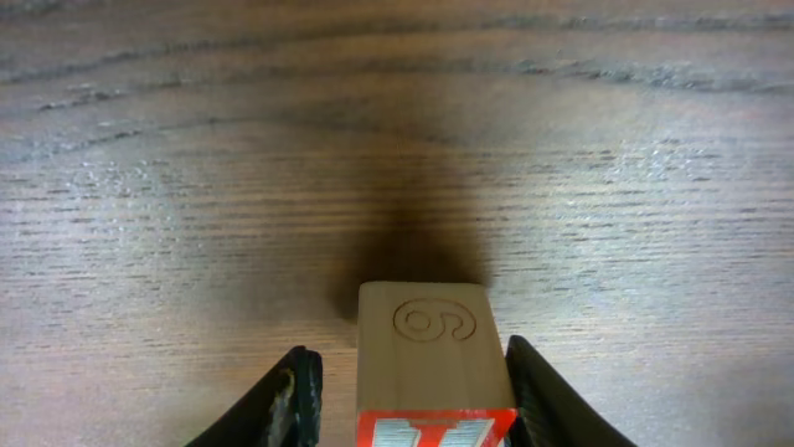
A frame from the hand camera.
Distance of the block seen at <434, 397> from the gripper fingertips, in inches? A rough figure will do.
Answer:
1 inch
